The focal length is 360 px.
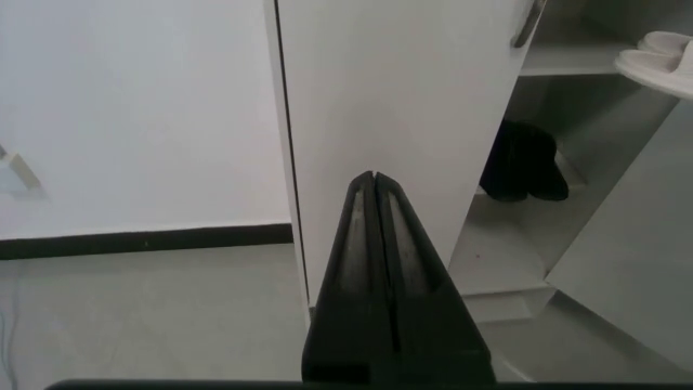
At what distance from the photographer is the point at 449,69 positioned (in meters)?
0.382

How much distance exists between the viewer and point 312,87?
1.213 ft

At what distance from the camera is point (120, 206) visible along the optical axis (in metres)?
0.862

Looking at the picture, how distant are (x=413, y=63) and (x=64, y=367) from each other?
0.947 m

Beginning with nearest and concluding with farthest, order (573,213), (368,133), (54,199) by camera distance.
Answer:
(368,133), (573,213), (54,199)

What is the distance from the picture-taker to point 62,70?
635 mm

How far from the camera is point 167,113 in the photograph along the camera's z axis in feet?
2.327

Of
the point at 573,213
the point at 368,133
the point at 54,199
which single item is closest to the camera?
the point at 368,133

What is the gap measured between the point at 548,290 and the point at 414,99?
2.068ft

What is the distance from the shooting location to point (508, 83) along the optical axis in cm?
40.4

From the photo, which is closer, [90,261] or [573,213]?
[573,213]

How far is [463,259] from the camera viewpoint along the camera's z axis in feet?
2.661

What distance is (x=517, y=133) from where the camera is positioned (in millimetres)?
701

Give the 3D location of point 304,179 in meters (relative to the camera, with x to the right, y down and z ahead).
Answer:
(-0.052, -0.027, 0.455)

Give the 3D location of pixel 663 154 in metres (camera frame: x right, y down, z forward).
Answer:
(0.455, -0.066, 0.506)

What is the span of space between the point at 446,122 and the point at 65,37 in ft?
2.121

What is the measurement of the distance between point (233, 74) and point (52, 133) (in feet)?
1.307

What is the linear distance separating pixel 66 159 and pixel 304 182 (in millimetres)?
628

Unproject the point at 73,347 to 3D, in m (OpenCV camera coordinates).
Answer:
(-0.619, 0.333, 0.804)

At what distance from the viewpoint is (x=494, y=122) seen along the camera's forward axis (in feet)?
1.448

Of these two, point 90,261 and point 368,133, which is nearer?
point 368,133

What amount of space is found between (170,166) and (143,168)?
6.0 cm
